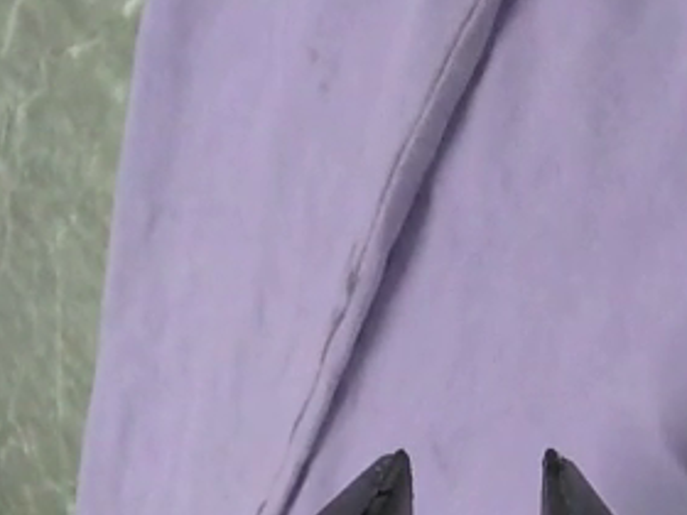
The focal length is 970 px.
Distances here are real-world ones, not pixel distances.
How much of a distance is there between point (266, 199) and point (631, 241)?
0.401 ft

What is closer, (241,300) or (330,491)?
(330,491)

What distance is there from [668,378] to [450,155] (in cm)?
6.9

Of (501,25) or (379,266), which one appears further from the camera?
(379,266)

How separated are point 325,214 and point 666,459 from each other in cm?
11.1

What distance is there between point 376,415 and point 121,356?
12.9 centimetres

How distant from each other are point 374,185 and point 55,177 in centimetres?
18.9

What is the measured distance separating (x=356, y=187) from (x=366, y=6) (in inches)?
1.65

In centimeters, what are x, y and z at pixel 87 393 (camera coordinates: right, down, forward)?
(-10.2, 5.6, 40.8)

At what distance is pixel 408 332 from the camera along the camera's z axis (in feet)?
0.767

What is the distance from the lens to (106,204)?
1.165ft

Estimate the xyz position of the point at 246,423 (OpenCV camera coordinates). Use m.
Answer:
(-0.030, 0.052, 0.306)

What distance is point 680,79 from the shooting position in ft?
0.527

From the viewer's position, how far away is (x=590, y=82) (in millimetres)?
176

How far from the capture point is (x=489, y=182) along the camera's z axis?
0.202 m

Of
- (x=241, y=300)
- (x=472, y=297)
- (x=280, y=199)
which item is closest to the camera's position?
(x=472, y=297)

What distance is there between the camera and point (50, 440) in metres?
0.455

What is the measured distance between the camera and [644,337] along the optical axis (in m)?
0.176

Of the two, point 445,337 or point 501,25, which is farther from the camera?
point 445,337

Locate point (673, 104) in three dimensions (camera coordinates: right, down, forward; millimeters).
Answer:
(57, -27, 163)

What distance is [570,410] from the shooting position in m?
0.195

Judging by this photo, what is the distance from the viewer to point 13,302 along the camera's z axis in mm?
452

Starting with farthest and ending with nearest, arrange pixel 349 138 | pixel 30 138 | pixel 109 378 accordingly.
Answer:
pixel 30 138 > pixel 109 378 > pixel 349 138
